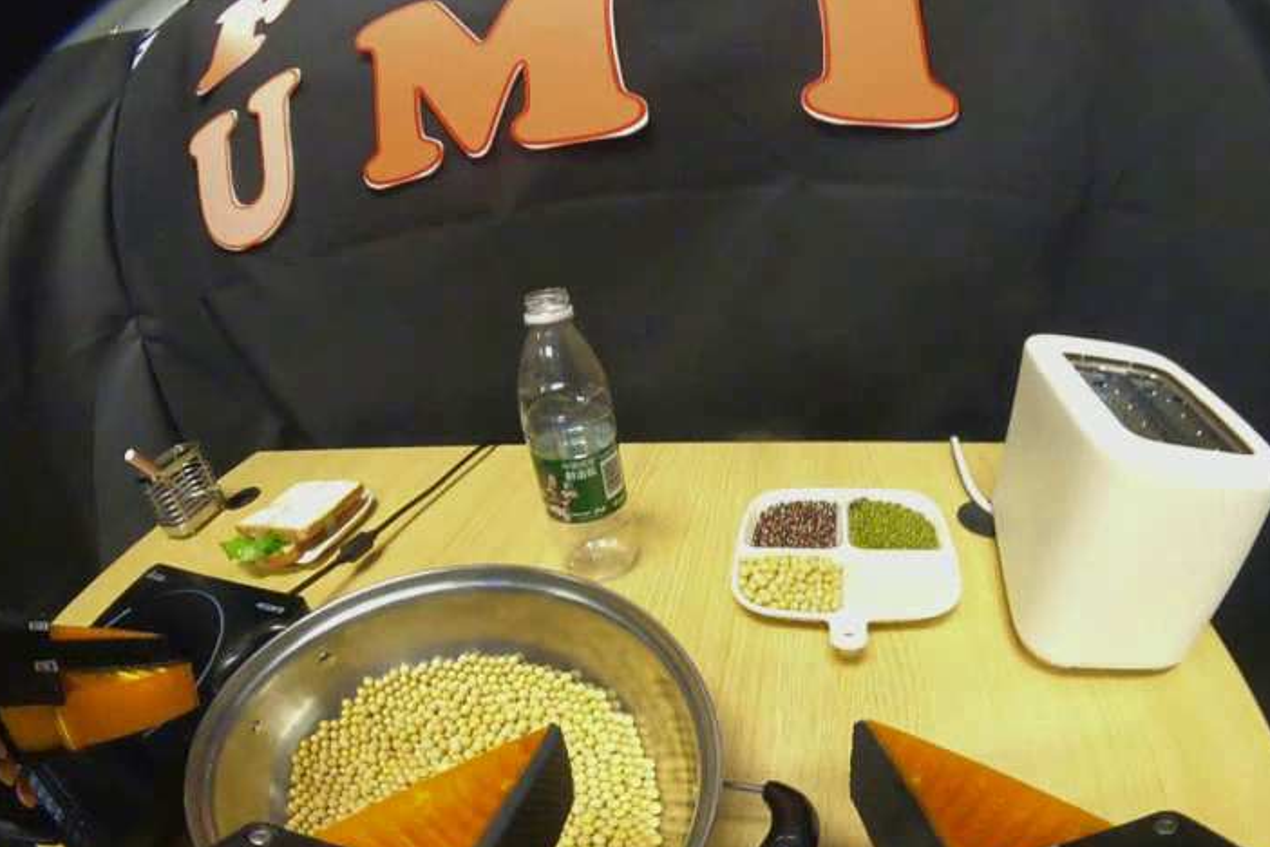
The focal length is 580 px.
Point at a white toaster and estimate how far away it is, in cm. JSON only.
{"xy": [1142, 476], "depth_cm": 21.0}
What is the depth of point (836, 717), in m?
0.290
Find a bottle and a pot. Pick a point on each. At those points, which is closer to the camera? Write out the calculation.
Bottle: pixel (563, 380), depth ≈ 35.5 cm
Pot: pixel (547, 616), depth ≈ 30.9 cm
Depths: 30.9 < 35.5
Closer: pot
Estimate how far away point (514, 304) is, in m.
0.617
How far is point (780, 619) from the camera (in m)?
0.370
